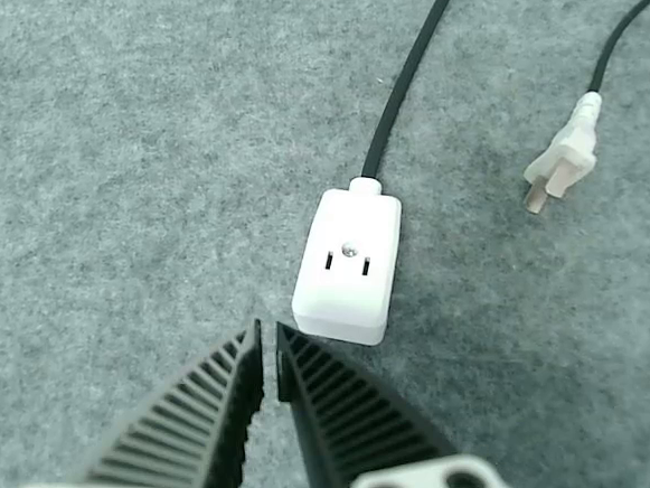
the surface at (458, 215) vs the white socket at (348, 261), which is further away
It would be the surface at (458, 215).
